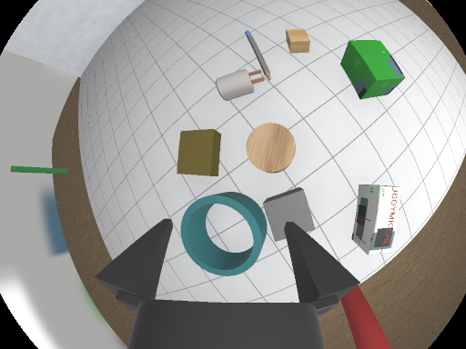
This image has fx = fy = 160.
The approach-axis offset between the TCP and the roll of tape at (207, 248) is 1.7 inches.
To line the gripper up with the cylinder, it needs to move 1.6 inches to the right.
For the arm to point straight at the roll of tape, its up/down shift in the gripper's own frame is 3.4 inches down.
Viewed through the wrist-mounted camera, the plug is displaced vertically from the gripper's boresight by 4.0 inches up.
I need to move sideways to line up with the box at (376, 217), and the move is 5.5 inches to the right.
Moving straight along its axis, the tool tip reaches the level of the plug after 4.6 inches.
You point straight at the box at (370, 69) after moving 6.1 inches to the right and 5.5 inches up.
